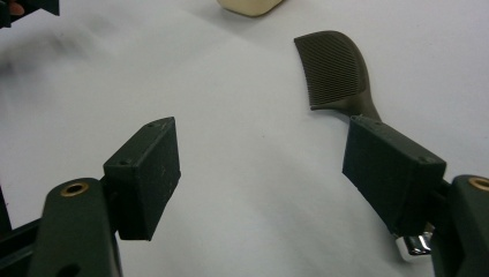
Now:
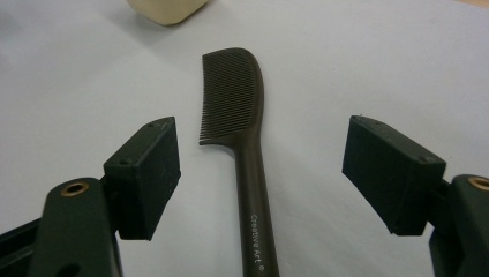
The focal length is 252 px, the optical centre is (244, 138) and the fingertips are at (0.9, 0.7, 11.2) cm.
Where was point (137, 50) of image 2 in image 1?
[228, 38]
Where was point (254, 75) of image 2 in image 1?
[352, 51]
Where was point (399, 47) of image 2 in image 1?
out of view
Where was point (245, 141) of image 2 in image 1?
[355, 105]
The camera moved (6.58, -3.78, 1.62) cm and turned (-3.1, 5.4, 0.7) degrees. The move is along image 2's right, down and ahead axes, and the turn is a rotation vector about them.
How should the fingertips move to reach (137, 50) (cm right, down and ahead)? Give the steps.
In image 1: (228, 38)
Lens distortion: small
With the camera's turn undone = (228, 38) rotated by (3.1, -5.4, -0.7) degrees = (202, 21)
Disparity in x = 202 - 137 = 65 px
Pixels from centre = 202 - 244 = -42 px
Depth = (focal length * move right - pixels from centre * move ahead) / disparity = (252 * 6.58 - (-42) * 1.62) / 65 = (1658.16 - (-68.04)) / 65 = 1726.2 / 65 = 26.6 cm
Right of the camera = (x - centre x) * depth / focal length = (137 - 244) * 26.6 / 252 = -11.3 cm
Down from the camera = (y - centre y) * depth / focal length = (50 - 138) * 26.6 / 252 = -9.3 cm
Offset = (right, down, depth) - fingertips = (-11.3, -9.3, 26.6) - (0.9, 0.7, 11.2) = (-12.2, -10.0, 15.4) cm
Would closing now pinch that exact spot? no
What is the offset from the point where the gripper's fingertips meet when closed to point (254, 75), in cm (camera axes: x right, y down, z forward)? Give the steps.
In image 1: (352, 51)
Lens distortion: small
With the camera's turn undone = (352, 51) rotated by (3.1, -5.4, -0.7) degrees = (326, 38)
Disparity in x = 326 - 254 = 72 px
Pixels from centre = 326 - 244 = 82 px
Depth = (focal length * move right - pixels from centre * move ahead) / disparity = (252 * 6.58 - 82 * 1.62) / 72 = (1658.16 - 132.84) / 72 = 1525.32 / 72 = 21.2 cm
Right of the camera = (x - centre x) * depth / focal length = (254 - 244) * 21.2 / 252 = 0.8 cm
Down from the camera = (y - centre y) * depth / focal length = (75 - 138) * 21.2 / 252 = -5.3 cm
Offset = (right, down, depth) - fingertips = (0.8, -5.3, 21.2) - (0.9, 0.7, 11.2) = (-0.1, -6.0, 10.0) cm
Would closing now pinch that exact spot? no
